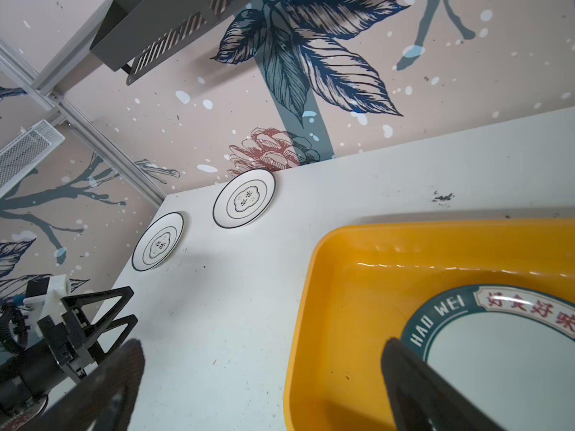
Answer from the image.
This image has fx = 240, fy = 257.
left or right for the lettered-rim plate at (x=524, y=347)
Answer in a sentence. Answer: Relative to the end effector, the lettered-rim plate at (x=524, y=347) falls on the right.
If the gripper moves 1.3 in in the direction it points, is it still short of the lettered-rim plate at (x=524, y=347), or not? Answer: yes
Ignoring left-right and up-down, how far ahead of the fingers along the approach axis is the yellow plastic bin at (x=330, y=298) (inches)? Answer in a sentence. Answer: Moving straight along its axis, the tool tip reaches the level of the yellow plastic bin at (x=330, y=298) after 7.9 in.
Need the left-right offset of the yellow plastic bin at (x=330, y=298) wrt the fingertips. (in inches) Answer in a sentence. Answer: For the fingers to line up with the yellow plastic bin at (x=330, y=298), the hand should shift 3.8 in to the right.
